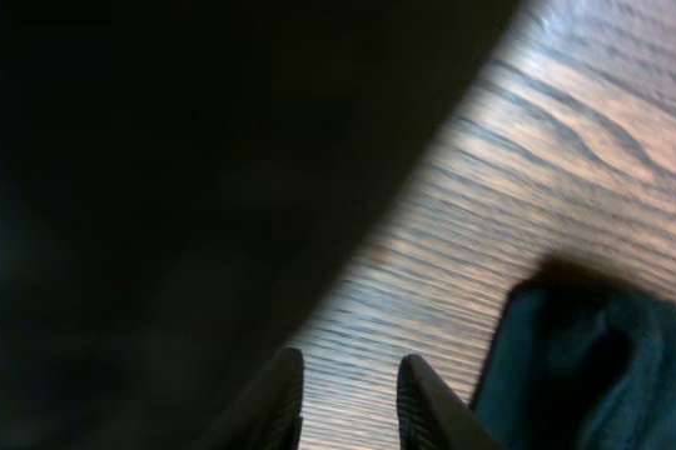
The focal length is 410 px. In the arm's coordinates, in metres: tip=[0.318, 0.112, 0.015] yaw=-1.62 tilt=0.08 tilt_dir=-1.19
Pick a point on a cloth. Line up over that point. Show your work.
Cloth: at (615, 374)
Spot straight below the gripper: (343, 308)
Gap right in the image ≈ 0.087 m
Gap up in the image ≈ -0.026 m
Image right, in the arm's axes = (cos(yaw), sin(yaw)) = (cos(-1.62), sin(-1.62)) = (-0.049, -0.999)
Image up, in the arm's axes = (-sin(yaw), cos(yaw)) = (0.999, -0.049)
Move = gap right × image right + gap up × image up = 0.087 × (-0.049, -0.999) + (-0.026) × (0.999, -0.049) = (-0.030, -0.086) m
Target = tip + move = (0.318, 0.112) + (-0.030, -0.086) = (0.288, 0.026) m
Length of the move = √((-0.030)² + (-0.086)²) = 0.091 m
Lined up already (within 0.02 m)? 0.091 ≥ 0.02, so no
